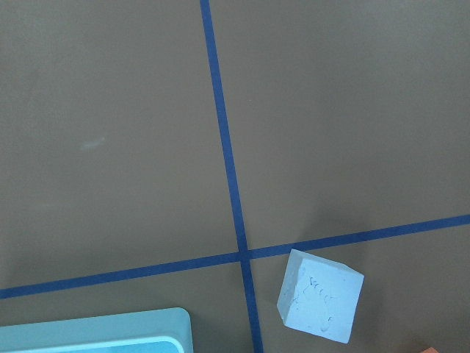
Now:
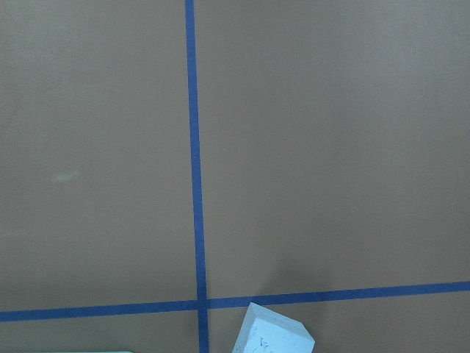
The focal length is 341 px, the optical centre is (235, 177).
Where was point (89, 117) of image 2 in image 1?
[109, 81]
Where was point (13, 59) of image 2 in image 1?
[25, 29]
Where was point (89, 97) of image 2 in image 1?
[107, 61]
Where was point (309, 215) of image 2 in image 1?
[342, 158]
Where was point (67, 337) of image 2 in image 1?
[116, 300]
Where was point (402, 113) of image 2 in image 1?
[428, 45]
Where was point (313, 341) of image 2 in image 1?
[362, 275]
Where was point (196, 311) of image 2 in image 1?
[239, 262]
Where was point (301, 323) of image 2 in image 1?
[344, 264]
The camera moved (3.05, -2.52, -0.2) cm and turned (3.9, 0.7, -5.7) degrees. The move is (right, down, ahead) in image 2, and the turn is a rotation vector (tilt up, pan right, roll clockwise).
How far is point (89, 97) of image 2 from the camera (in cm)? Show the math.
In image 1: (107, 61)
Lens distortion: small
With the camera's turn undone = (107, 61) rotated by (-3.9, -0.7, 5.7) degrees = (116, 74)
Parallax in x = 116 - 89 = 27 px
Pixels from centre = 116 - 235 = -119 px
Depth = (focal length · move right - pixels from centre · move ahead) / parallax = (341 · 3.05 - (-119) · (-0.2)) / 27 = (1040.05 - 23.8) / 27 = 1016.25 / 27 = 37.6 cm
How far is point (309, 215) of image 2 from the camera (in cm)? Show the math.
In image 1: (342, 158)
Lens distortion: small
With the camera's turn undone = (342, 158) rotated by (-3.9, -0.7, 5.7) degrees = (338, 192)
Parallax in x = 338 - 309 = 29 px
Pixels from centre = 338 - 235 = 103 px
Depth = (focal length · move right - pixels from centre · move ahead) / parallax = (341 · 3.05 - 103 · (-0.2)) / 29 = (1040.05 - (-20.6)) / 29 = 1060.65 / 29 = 36.6 cm
